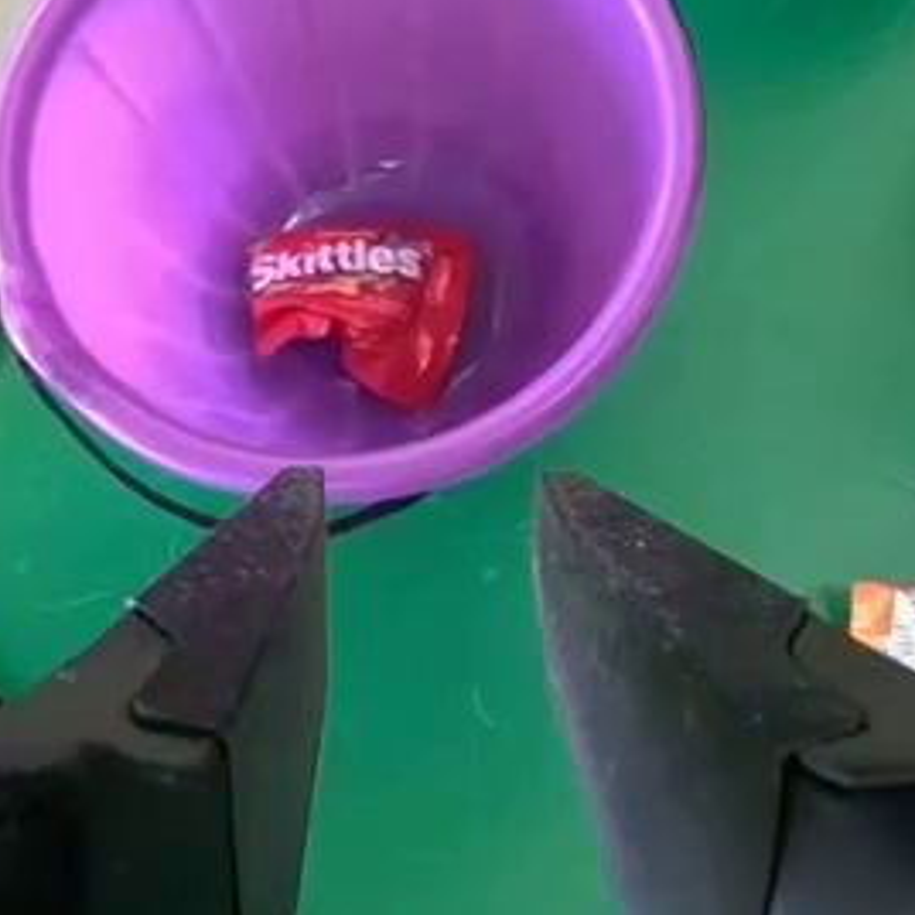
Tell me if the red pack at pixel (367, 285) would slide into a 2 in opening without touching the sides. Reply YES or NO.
NO
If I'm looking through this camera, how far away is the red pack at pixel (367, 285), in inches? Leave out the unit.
14.0
